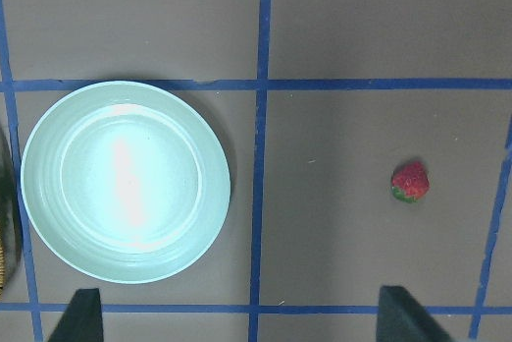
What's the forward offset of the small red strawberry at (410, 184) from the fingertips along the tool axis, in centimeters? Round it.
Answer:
27 cm
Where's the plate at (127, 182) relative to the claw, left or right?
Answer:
left
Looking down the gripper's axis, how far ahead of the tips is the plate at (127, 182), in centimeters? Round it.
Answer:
29 cm
